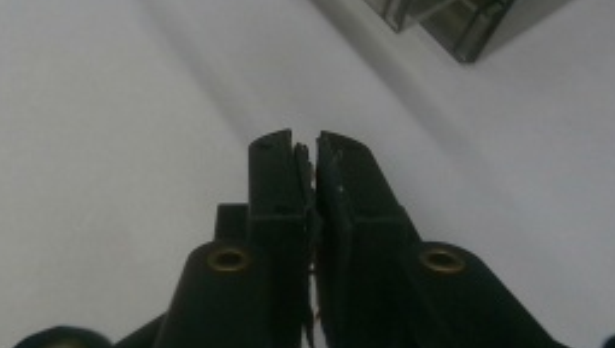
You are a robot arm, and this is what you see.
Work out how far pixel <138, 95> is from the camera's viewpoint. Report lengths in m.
0.220
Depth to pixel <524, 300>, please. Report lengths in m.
0.206
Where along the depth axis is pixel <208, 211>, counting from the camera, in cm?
20.4
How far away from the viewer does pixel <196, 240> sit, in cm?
19.8
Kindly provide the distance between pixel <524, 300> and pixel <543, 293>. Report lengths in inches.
0.3
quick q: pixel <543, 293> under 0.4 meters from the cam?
Yes
